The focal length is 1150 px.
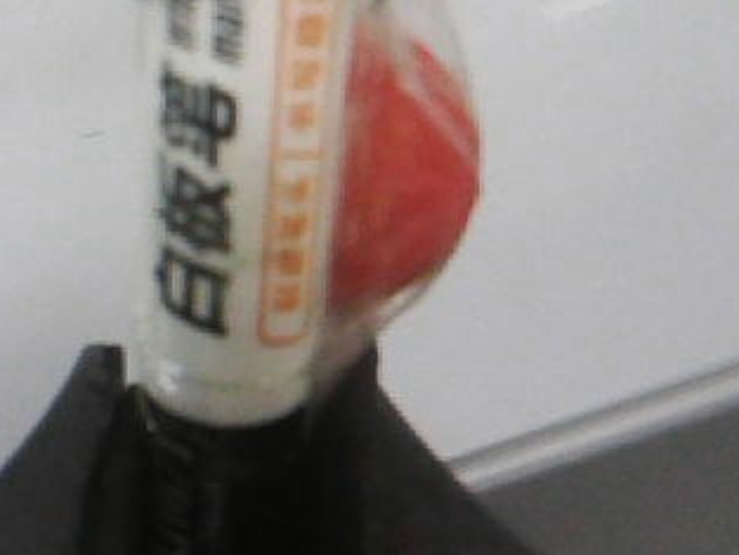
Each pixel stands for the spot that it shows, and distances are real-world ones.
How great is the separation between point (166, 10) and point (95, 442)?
1.51 inches

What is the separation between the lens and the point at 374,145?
99 mm

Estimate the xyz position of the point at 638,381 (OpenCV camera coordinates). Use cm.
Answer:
(7.9, 3.0, 36.2)

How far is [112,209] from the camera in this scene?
0.280 meters

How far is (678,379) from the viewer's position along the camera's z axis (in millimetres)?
364

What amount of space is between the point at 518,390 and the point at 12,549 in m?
0.284

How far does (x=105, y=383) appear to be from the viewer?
109 millimetres

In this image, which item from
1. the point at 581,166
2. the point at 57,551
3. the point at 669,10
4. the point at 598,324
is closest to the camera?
the point at 57,551

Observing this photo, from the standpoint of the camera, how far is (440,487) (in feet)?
0.307

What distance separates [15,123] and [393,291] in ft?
0.576

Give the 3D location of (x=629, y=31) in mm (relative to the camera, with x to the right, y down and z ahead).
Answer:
(62, -59, 283)

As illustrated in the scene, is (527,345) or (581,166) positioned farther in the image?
(527,345)

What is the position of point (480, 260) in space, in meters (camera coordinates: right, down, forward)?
(0.029, -0.005, 0.318)

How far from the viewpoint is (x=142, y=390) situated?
0.346 ft

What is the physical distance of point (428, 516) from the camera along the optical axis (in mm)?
89

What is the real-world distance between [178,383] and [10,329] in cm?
21.9

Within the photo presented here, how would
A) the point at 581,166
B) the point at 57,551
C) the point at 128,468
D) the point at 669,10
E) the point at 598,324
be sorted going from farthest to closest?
the point at 598,324, the point at 581,166, the point at 669,10, the point at 128,468, the point at 57,551

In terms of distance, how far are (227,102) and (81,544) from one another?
0.033 m

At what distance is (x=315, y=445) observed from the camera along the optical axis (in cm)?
10.3

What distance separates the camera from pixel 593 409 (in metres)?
0.366

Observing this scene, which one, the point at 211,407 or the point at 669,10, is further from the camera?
the point at 669,10

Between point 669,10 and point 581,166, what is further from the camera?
point 581,166
